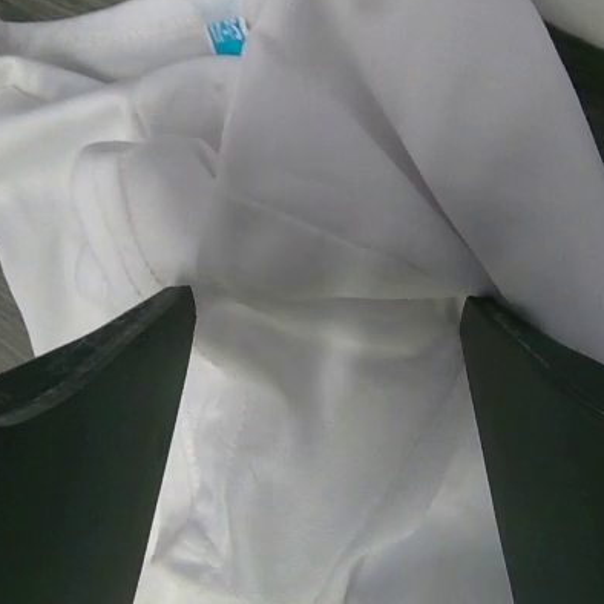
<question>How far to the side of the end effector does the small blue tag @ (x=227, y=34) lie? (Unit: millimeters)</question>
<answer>25 mm to the left</answer>
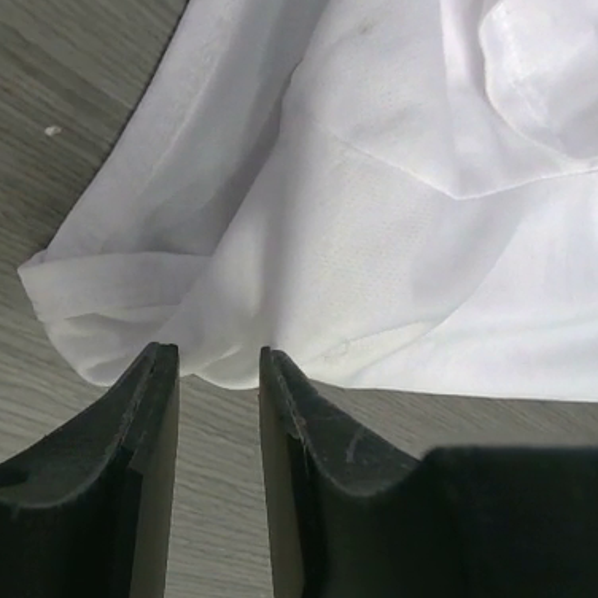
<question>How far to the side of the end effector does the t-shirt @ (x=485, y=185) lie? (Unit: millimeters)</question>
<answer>83 mm to the right</answer>
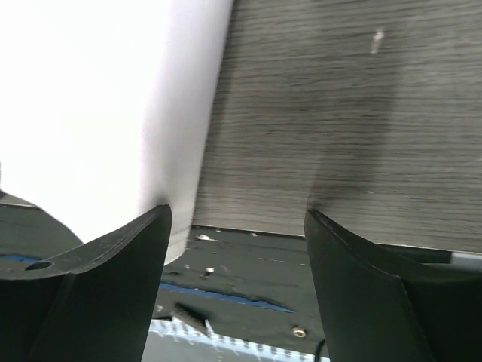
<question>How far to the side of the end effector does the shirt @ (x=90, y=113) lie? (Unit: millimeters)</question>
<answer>75 mm to the left</answer>
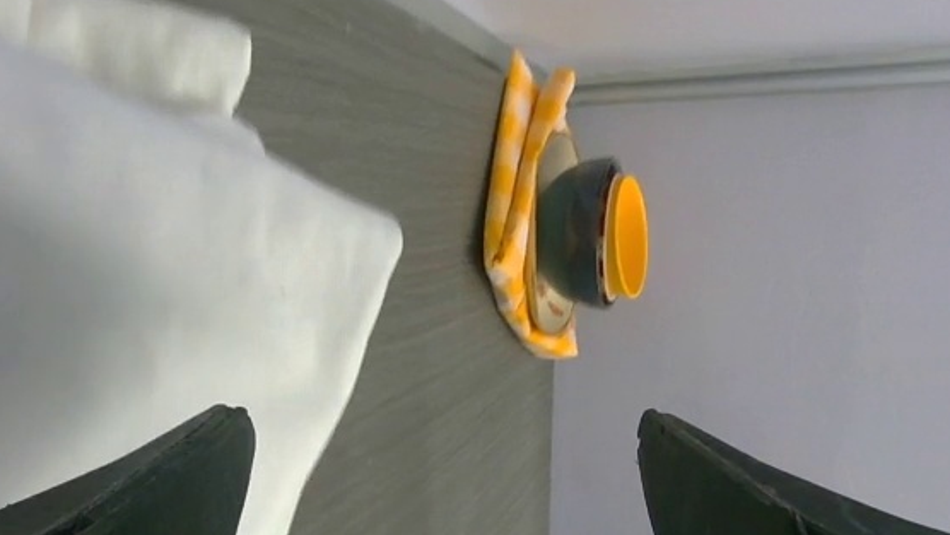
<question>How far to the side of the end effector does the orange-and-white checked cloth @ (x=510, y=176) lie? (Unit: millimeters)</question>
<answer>49 mm to the right</answer>
